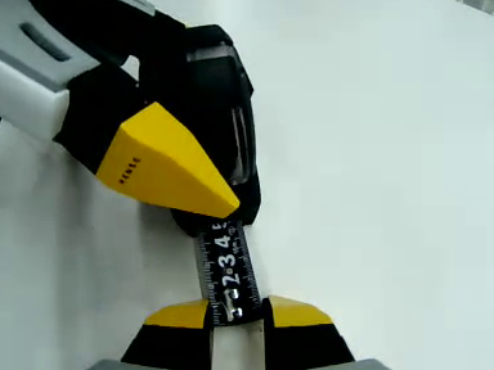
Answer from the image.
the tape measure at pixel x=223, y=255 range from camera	0.12 m
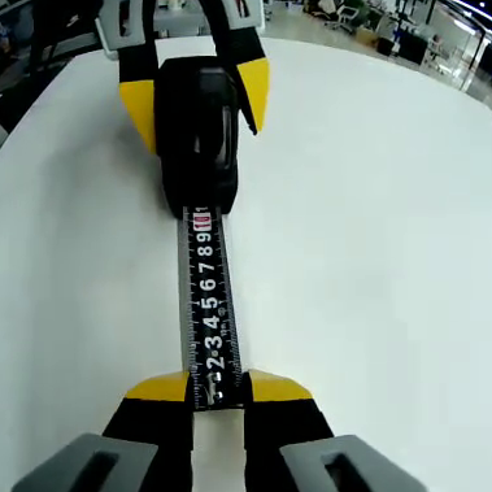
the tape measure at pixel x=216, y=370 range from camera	0.12 m
